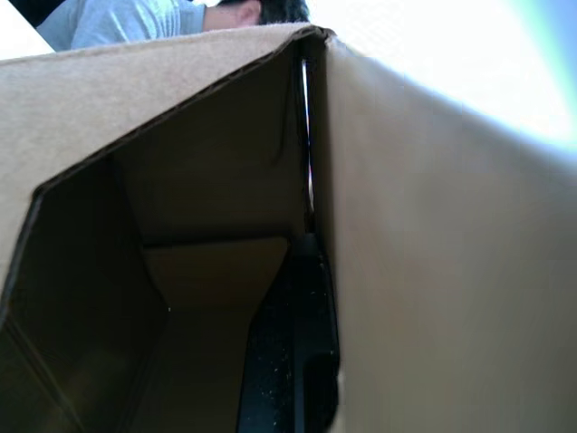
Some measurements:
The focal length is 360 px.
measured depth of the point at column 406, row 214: 0.06 m.
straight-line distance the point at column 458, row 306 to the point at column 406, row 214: 0.02 m.
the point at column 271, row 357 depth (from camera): 0.06 m.
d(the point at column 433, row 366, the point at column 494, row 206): 0.03 m.
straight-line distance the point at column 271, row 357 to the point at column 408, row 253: 0.03 m.
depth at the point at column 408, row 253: 0.06 m.
